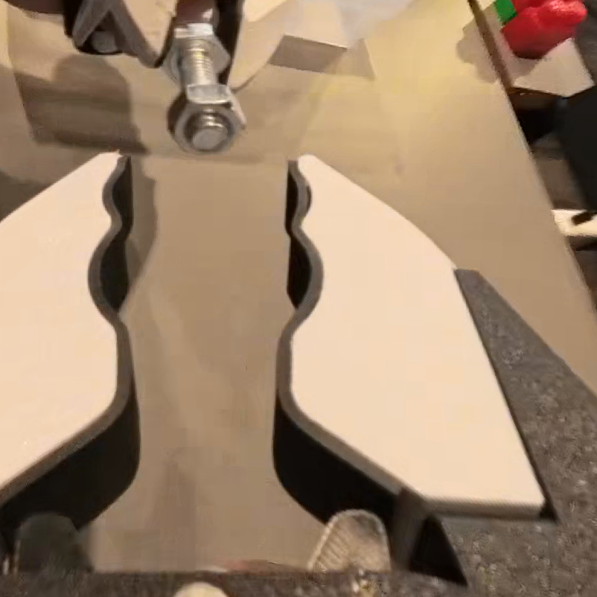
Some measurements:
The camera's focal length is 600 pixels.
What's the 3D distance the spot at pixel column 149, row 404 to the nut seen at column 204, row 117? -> 21.6 centimetres
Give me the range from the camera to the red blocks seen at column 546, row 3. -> 61.3 centimetres
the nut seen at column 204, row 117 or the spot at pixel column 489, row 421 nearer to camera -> the spot at pixel column 489, row 421
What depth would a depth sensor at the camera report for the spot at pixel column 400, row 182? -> 48.2 centimetres
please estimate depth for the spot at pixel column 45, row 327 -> 8.0 centimetres
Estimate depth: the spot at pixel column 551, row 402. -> 8.1 centimetres
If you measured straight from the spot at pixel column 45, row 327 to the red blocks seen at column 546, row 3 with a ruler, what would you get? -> 68.0 centimetres
